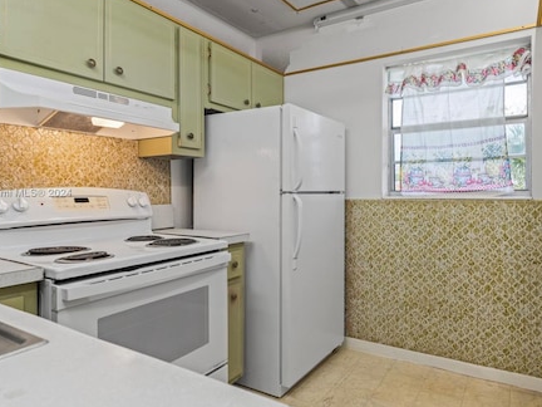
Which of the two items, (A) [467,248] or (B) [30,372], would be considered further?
(A) [467,248]

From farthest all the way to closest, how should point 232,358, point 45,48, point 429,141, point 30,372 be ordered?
point 429,141
point 232,358
point 45,48
point 30,372

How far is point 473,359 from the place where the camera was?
7.79 ft

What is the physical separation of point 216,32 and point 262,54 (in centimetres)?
52

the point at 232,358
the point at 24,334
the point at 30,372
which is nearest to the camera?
the point at 30,372

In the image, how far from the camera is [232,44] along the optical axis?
327cm

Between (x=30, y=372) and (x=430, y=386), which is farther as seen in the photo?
(x=430, y=386)

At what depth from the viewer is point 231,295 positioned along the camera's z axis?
2.24 metres

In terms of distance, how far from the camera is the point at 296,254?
227 cm

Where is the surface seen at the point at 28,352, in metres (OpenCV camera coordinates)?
(-0.39, 0.24, 0.67)

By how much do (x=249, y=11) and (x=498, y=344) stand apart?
2.92 m

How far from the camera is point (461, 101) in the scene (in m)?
2.49

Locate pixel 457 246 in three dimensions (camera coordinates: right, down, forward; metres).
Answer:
(1.22, 0.28, 2.40)

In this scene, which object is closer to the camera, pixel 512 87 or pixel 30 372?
pixel 30 372

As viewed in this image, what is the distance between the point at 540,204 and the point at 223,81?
212 cm

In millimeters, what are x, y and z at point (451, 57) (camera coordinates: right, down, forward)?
(1246, -1011, 2506)

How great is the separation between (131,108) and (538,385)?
2.77 meters

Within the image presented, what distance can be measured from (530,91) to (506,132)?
280 mm

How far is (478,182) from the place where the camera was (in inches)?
95.5

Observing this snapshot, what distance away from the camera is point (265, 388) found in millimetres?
2304

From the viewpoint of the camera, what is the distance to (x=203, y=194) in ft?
8.47

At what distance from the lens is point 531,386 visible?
218 cm

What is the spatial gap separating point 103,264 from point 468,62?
248 centimetres
